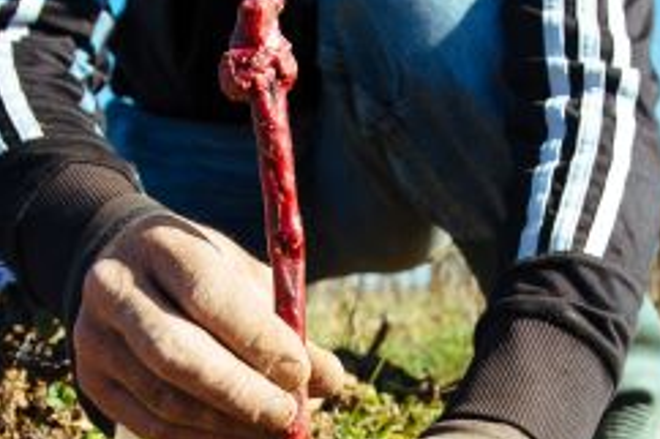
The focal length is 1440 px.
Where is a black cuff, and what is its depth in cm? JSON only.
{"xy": [58, 214], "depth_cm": 83.3}
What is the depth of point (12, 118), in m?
0.92
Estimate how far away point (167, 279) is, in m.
0.71
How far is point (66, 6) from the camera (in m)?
1.04
